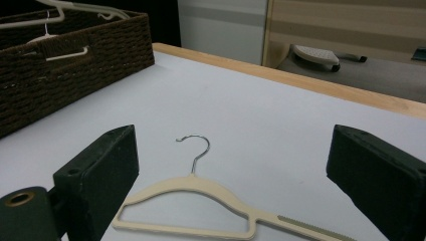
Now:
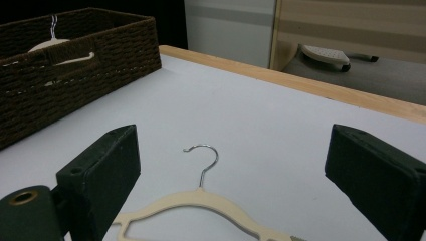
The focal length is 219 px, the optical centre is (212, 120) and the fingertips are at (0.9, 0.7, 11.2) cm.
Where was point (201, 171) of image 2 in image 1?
[193, 159]
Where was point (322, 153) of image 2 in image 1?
[317, 147]
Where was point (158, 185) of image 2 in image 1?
[151, 172]
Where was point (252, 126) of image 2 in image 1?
[243, 117]
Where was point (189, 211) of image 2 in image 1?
[181, 195]
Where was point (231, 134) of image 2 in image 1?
[222, 125]
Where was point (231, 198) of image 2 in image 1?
[222, 183]
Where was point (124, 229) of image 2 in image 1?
[118, 213]
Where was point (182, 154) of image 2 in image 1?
[175, 143]
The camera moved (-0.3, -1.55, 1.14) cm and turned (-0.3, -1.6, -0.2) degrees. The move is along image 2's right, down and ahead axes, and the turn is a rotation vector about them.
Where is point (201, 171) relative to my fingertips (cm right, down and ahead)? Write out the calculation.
Same point in image 1: (193, 159)
Lens distortion: small
Without the rotation = (193, 159) rotated by (0.3, 1.6, 0.2) degrees = (199, 158)
Parallax in y = 158 - 171 = -13 px
Pixels from centre = 158 - 120 = 38 px
Depth = (focal length * move down - pixels from centre * move ahead) / parallax = (219 * (-1.55) - 38 * 1.14) / (-13) = (-339.45 - 43.32) / (-13) = -382.77 / (-13) = 29.4 cm
Right of the camera = (x - centre x) * depth / focal length = (201 - 212) * 29.4 / 219 = -1.5 cm
Down from the camera = (y - centre y) * depth / focal length = (171 - 120) * 29.4 / 219 = 6.8 cm
From the fingertips = (right, down, depth) - fingertips = (-1.5, 6.8, 29.4) - (0.9, 0.7, 11.2) = (-2.4, 6.1, 18.2) cm
Would closing now pinch that exact spot? no
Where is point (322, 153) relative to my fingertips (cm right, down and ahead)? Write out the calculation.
Same point in image 1: (317, 147)
Lens distortion: too large to triangulate
Estimated depth ≈ 30.3 cm
Right of the camera = (x - centre x) * depth / focal length = (322 - 212) * 30.3 / 219 = 15.2 cm
Down from the camera = (y - centre y) * depth / focal length = (153 - 120) * 30.3 / 219 = 4.6 cm
From the fingertips = (right, down, depth) - fingertips = (15.2, 4.6, 30.3) - (0.9, 0.7, 11.2) = (14.3, 3.9, 19.1) cm
Would closing now pinch that exact spot? no
